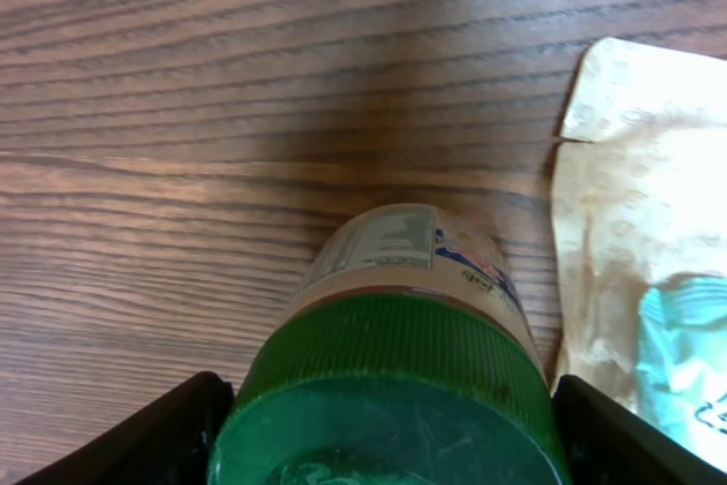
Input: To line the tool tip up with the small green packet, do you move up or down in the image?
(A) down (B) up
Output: B
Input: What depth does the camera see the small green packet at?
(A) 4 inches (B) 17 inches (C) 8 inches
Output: A
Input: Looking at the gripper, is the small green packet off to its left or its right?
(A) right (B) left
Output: A
